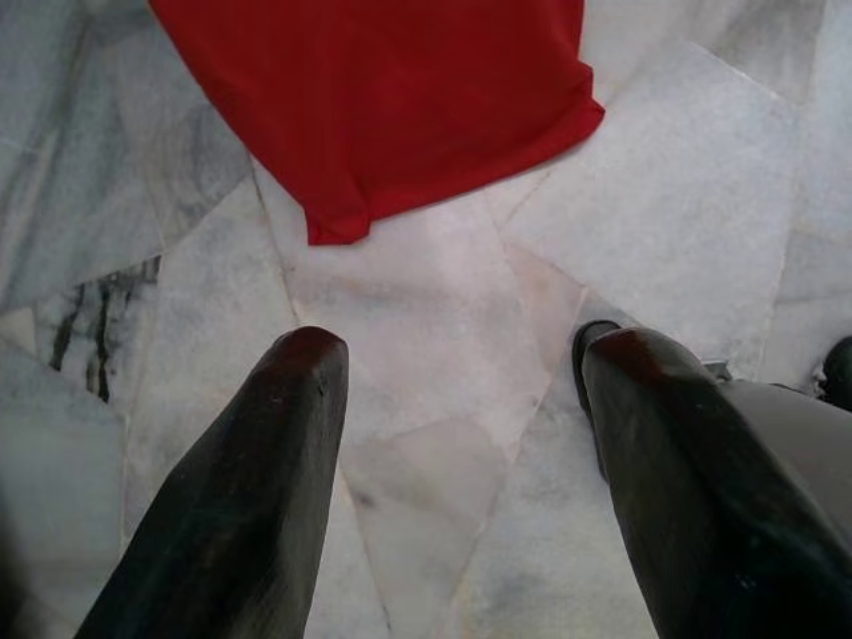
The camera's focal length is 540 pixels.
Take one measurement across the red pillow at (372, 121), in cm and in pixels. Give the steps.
Actual size: about 39.1 cm
Endpoints: (228, 121), (599, 121)
Size in the image = 599 - 228 = 371 px
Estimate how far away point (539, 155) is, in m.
0.60
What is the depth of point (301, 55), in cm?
42.0
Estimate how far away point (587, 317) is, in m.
0.62
